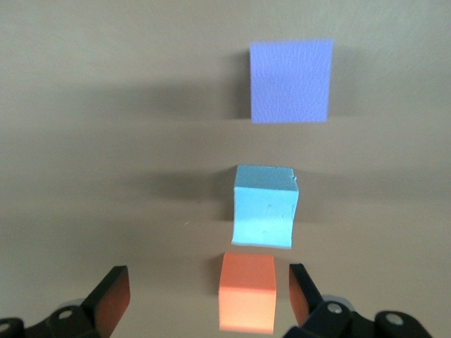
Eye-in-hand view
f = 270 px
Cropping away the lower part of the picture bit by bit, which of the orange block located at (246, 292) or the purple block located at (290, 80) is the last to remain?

the purple block

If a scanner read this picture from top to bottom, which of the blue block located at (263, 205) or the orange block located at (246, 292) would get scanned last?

the orange block

